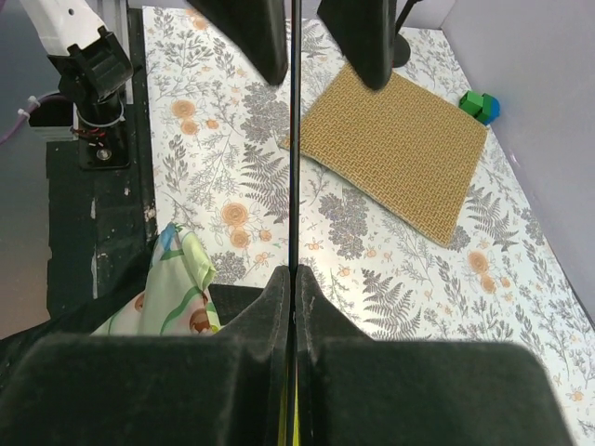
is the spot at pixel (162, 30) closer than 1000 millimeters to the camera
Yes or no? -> yes
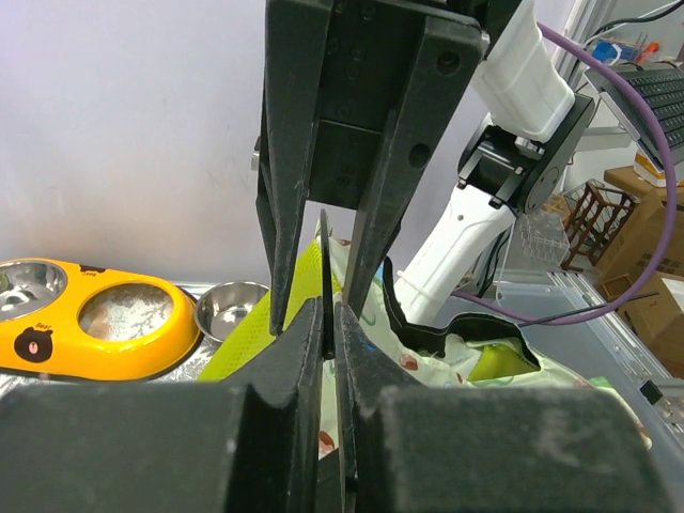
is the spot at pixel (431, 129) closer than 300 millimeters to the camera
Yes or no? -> yes
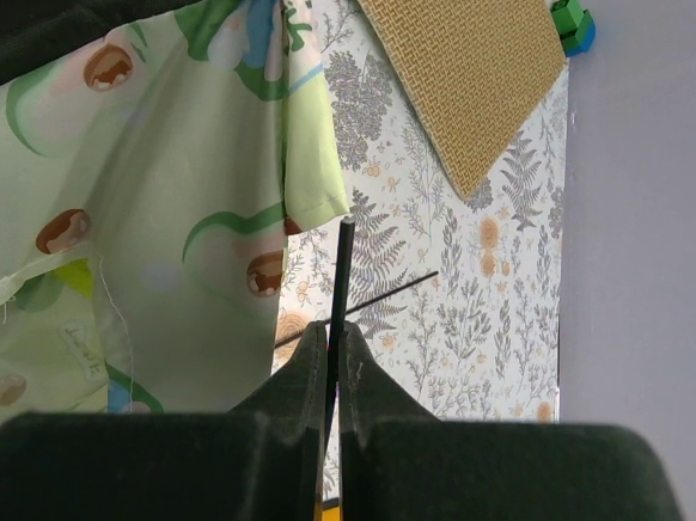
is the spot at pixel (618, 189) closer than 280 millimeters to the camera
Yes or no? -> no
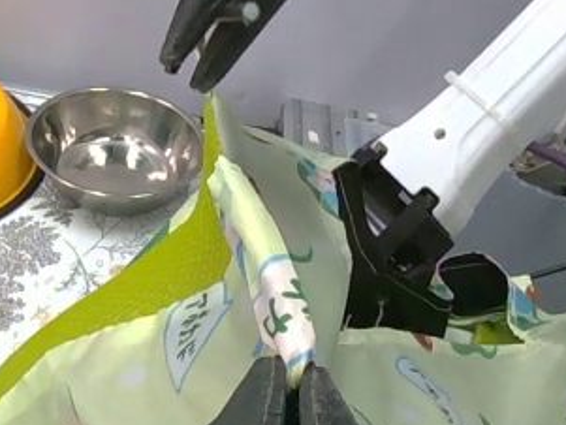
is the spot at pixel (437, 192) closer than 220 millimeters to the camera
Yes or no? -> no
